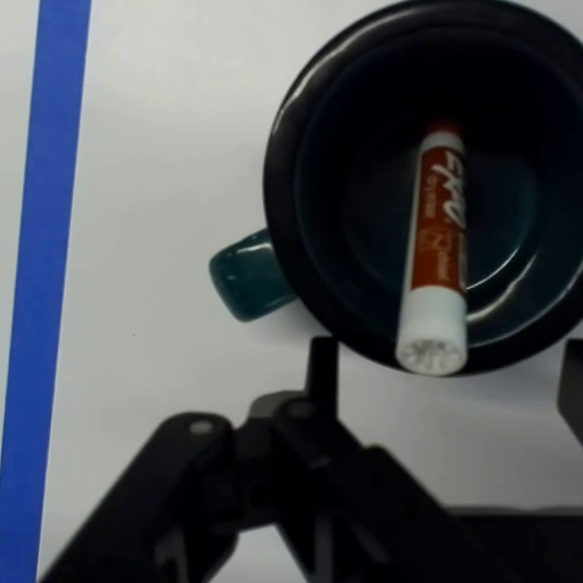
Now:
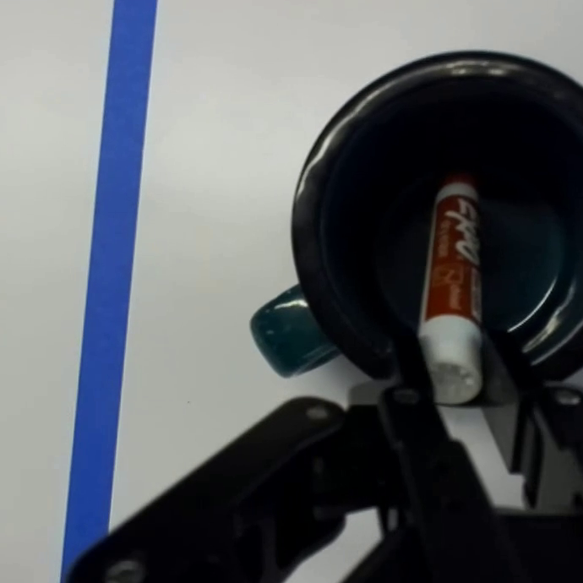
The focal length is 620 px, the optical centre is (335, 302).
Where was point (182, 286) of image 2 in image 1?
[131, 210]
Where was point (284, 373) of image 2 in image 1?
[243, 318]
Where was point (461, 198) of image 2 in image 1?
[449, 151]
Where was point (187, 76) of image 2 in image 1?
out of view
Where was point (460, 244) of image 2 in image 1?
[447, 205]
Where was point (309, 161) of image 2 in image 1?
[288, 97]
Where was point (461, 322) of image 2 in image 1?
[449, 294]
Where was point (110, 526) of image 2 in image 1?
[51, 455]
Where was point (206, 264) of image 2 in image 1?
[159, 189]
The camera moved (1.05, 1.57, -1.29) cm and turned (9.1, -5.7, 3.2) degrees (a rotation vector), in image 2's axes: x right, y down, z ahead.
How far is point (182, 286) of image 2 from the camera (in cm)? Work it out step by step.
Same point in image 1: (131, 210)
Lens distortion: small
Corrected for the turn = (131, 210) rotated by (-9.1, 5.7, -3.2) degrees = (197, 320)
Parallax in y = 320 - 286 = 34 px
Pixels from centre = 320 - 302 = 18 px
Depth = (focal length * move down - pixels from centre * move ahead) / parallax = (620 * 1.57 - 18 * (-1.29)) / 34 = (973.4 - (-23.22)) / 34 = 996.62 / 34 = 29.3 cm
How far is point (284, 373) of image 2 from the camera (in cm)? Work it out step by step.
Same point in image 1: (243, 318)
Lens distortion: small
Corrected for the turn = (243, 318) rotated by (-9.1, 5.7, -3.2) degrees = (308, 421)
Parallax in y = 421 - 373 = 48 px
Pixels from centre = 421 - 302 = 119 px
Depth = (focal length * move down - pixels from centre * move ahead) / parallax = (620 * 1.57 - 119 * (-1.29)) / 48 = (973.4 - (-153.51)) / 48 = 1126.91 / 48 = 23.5 cm
